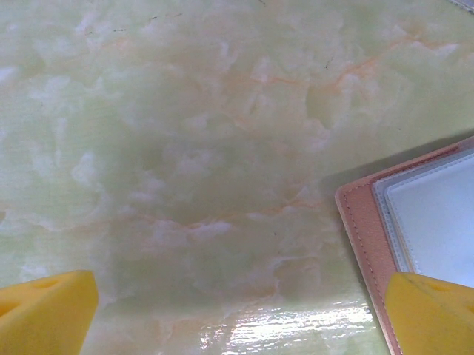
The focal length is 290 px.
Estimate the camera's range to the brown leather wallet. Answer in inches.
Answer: 5.2
